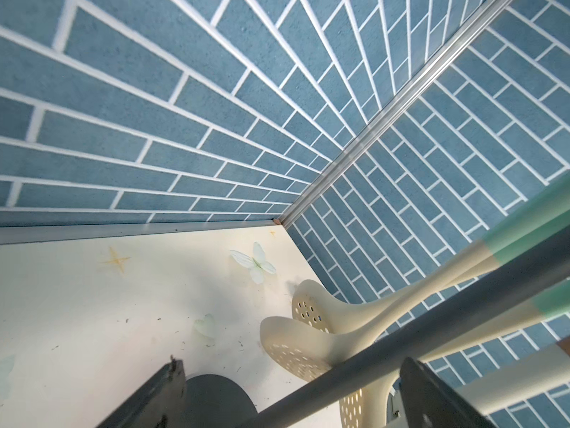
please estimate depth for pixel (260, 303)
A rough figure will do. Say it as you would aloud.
Forty-two centimetres

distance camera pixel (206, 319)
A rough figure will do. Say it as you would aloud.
Thirty-three centimetres

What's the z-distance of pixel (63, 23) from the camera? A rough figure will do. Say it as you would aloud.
Seventeen centimetres

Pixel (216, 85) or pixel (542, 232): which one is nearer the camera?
Pixel (542, 232)

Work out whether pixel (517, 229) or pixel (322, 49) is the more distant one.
Pixel (322, 49)

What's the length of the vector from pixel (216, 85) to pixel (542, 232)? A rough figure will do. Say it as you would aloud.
Twenty-nine centimetres

